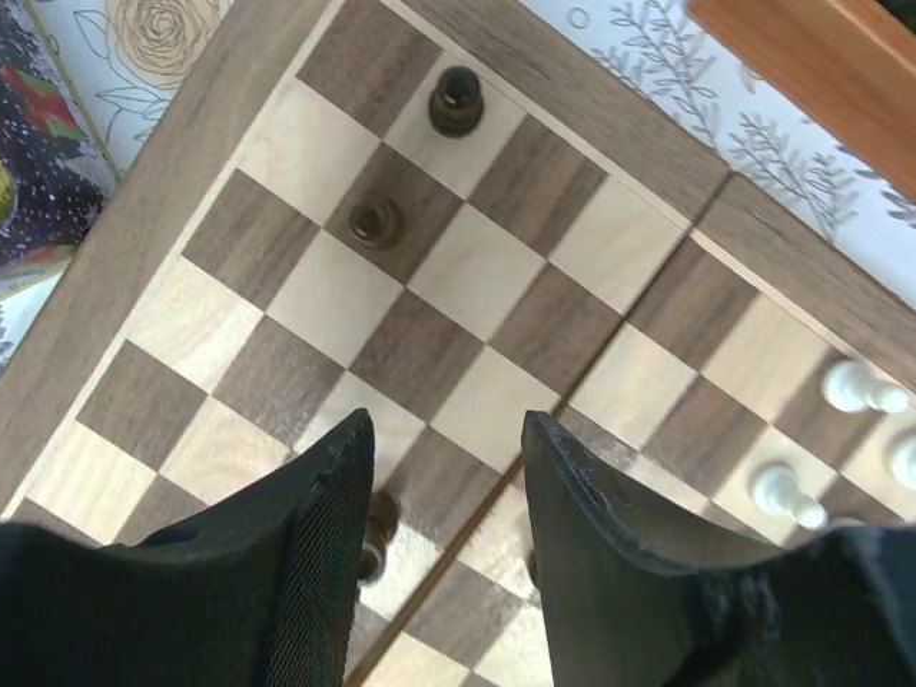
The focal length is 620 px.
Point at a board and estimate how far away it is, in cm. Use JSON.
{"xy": [600, 289], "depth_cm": 18.5}
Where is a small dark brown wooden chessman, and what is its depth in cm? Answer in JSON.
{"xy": [457, 99], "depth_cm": 15.3}
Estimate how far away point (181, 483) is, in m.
0.192
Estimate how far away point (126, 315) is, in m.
0.183
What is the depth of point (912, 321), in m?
0.191
